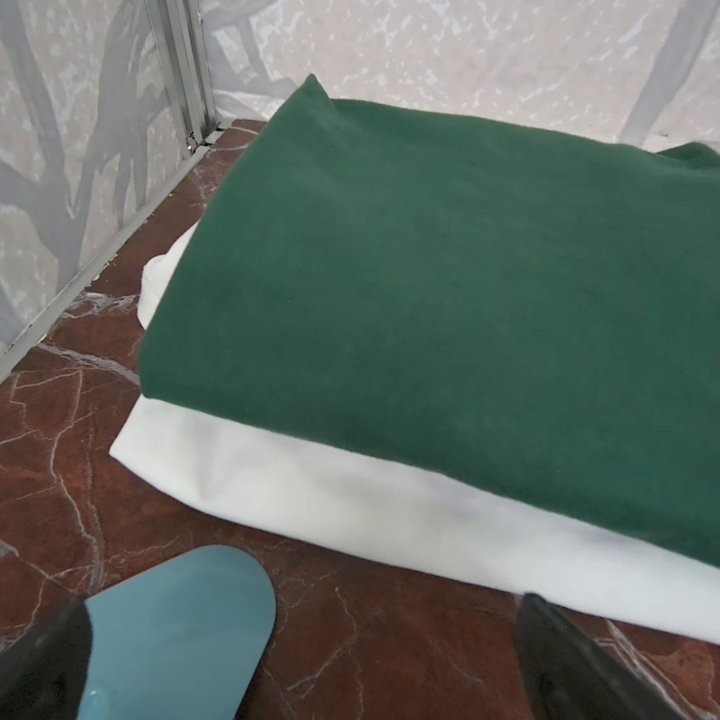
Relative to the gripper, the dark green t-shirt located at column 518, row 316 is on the right.
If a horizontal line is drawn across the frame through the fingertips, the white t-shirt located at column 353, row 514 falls above it.
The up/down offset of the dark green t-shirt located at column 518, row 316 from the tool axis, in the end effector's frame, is 4 centimetres up.
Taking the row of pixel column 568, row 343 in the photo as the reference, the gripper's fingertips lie below it.
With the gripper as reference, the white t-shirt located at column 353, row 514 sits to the right.
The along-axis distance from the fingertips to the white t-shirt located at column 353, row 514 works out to 6 centimetres.
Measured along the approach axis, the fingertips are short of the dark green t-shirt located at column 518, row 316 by 8 centimetres.
